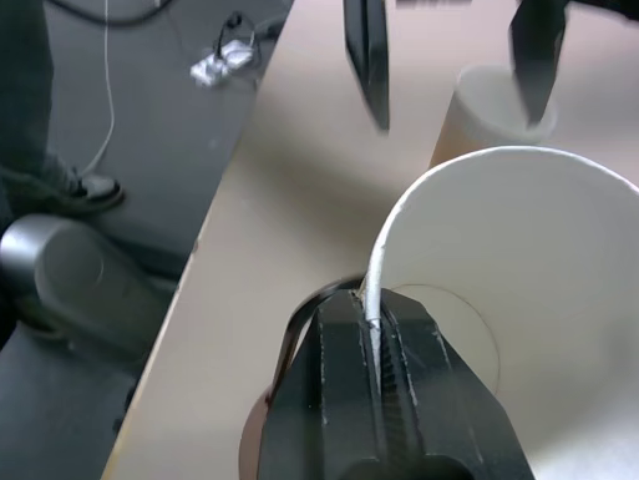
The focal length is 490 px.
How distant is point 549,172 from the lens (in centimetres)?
10.0

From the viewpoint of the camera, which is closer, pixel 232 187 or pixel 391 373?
pixel 391 373

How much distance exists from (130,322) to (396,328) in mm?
417

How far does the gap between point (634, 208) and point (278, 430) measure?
0.278ft

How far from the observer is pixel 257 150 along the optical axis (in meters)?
0.373

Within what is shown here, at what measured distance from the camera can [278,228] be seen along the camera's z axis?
1.100 feet

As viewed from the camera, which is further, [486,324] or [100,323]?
[100,323]

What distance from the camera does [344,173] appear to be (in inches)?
14.65

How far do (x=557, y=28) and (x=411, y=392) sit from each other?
0.168 m

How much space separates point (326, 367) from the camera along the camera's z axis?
0.213ft

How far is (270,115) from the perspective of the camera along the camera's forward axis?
0.397 m

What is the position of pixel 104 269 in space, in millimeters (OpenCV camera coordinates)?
(-183, 26, 414)

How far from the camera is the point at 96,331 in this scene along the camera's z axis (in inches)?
16.26

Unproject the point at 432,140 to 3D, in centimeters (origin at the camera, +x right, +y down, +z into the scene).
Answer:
(9.1, -8.0, 40.1)

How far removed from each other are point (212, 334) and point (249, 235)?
7.4 centimetres

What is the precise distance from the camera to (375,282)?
0.081 metres

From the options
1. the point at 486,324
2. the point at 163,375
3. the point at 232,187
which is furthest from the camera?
the point at 232,187

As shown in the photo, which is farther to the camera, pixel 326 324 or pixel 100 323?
pixel 100 323

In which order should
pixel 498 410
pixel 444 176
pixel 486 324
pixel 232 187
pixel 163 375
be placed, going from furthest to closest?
pixel 232 187
pixel 163 375
pixel 486 324
pixel 444 176
pixel 498 410

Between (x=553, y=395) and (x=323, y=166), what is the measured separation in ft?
0.872

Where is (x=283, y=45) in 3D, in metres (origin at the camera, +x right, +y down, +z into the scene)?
(-0.033, -0.176, 0.452)

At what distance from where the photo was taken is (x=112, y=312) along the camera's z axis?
0.423 m

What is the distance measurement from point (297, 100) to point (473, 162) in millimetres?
337
